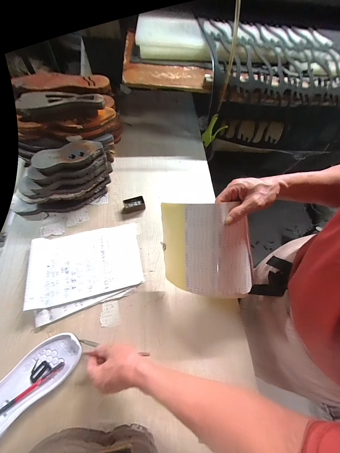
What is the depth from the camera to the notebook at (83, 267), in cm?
48.4
